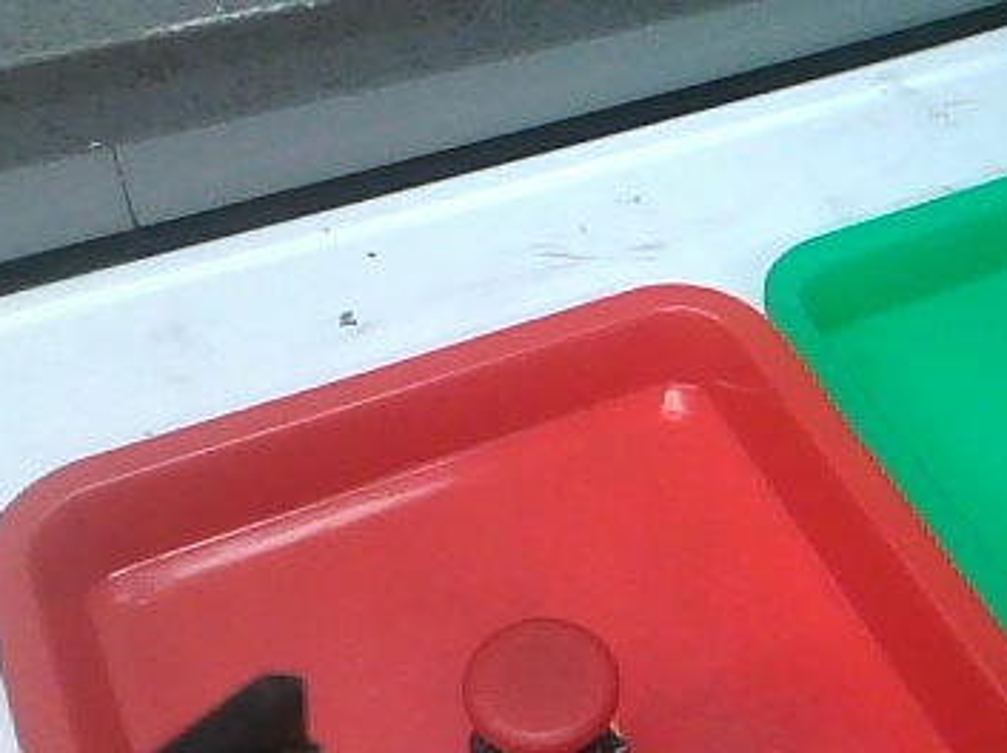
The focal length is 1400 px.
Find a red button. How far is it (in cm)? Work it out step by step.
Pixel: (543, 683)
Edges: (463, 691), (617, 691)
Apparent span = 617 − 463 = 154 px
Actual span ≈ 3.7 cm
Distance from the camera = focal length × actual span ÷ apparent span = 1400 × 3.7 ÷ 154 = 33.6 cm
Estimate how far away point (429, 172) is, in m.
0.59
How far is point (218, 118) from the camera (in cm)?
50.1
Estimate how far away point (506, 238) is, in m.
0.56
